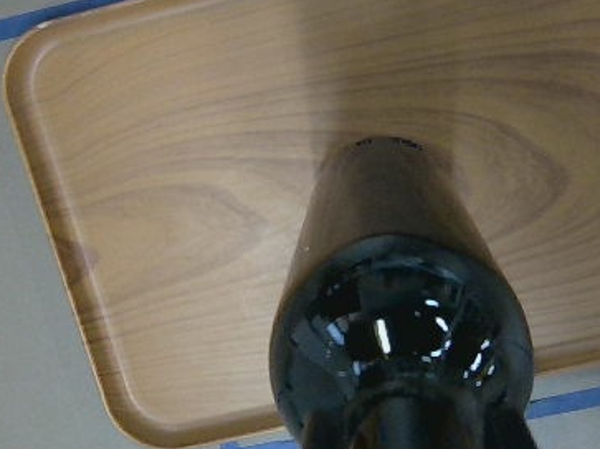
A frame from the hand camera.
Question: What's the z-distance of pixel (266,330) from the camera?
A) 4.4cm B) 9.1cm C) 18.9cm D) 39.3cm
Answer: D

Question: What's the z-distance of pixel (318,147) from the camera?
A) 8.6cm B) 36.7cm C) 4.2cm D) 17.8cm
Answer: B

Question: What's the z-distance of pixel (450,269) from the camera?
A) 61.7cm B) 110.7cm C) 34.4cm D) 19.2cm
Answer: D

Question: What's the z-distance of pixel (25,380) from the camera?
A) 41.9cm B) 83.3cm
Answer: A

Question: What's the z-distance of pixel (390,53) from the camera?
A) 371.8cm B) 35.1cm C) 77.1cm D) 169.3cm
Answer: B

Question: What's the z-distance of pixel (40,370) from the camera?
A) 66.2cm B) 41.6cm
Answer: B

